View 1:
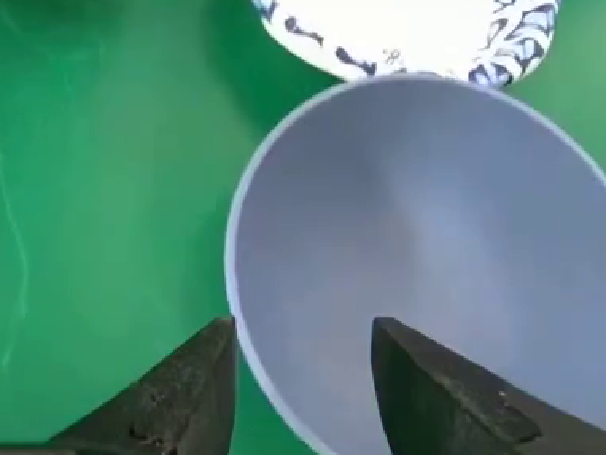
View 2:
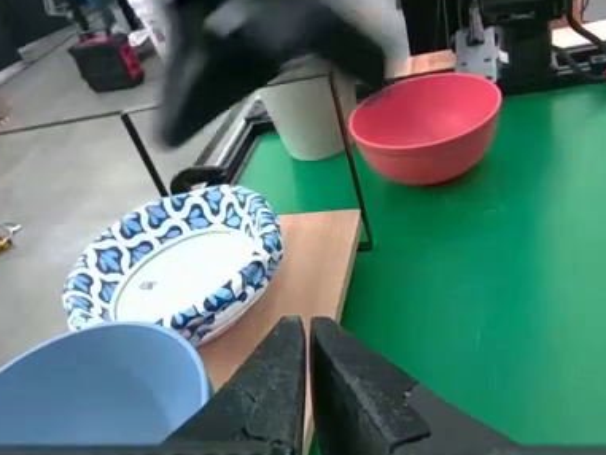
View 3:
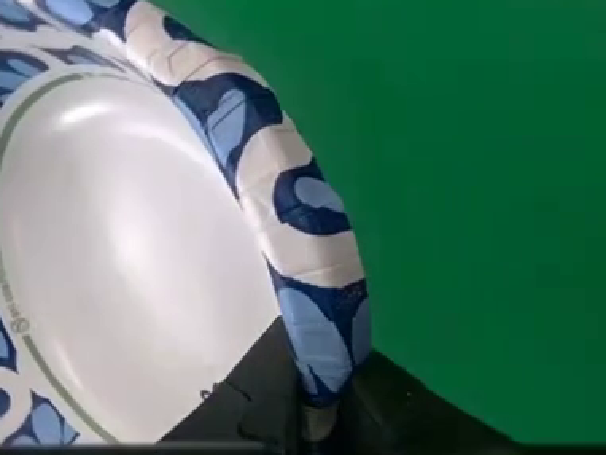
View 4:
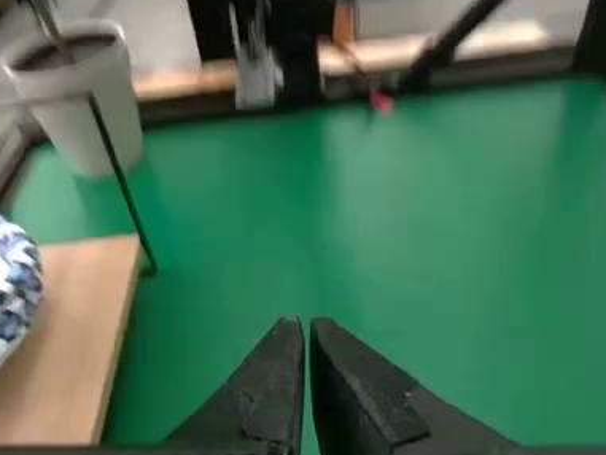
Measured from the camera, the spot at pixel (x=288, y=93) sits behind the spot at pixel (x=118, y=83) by 11.7 cm.
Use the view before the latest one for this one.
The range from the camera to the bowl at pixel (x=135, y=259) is 16.1 cm.
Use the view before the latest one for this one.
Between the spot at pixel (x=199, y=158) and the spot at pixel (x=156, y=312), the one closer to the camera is the spot at pixel (x=199, y=158).
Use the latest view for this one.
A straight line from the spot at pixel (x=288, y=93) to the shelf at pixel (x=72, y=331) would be 41.2 cm long.
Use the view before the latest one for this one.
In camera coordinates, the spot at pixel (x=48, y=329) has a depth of 17.6 cm.
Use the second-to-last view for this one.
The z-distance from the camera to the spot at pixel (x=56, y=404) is 17.3 cm.
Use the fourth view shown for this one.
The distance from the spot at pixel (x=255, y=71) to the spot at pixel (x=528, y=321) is 49.8 cm.
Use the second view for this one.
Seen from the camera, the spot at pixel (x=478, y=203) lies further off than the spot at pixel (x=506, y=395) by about 15.9 cm.
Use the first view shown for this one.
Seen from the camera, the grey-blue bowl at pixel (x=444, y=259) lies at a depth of 23.7 cm.
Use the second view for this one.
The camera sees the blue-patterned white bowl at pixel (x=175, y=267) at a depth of 45.4 cm.
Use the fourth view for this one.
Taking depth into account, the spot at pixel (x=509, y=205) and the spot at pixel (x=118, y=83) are 41.2 cm apart.
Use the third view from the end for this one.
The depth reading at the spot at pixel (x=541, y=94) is 62.5 cm.
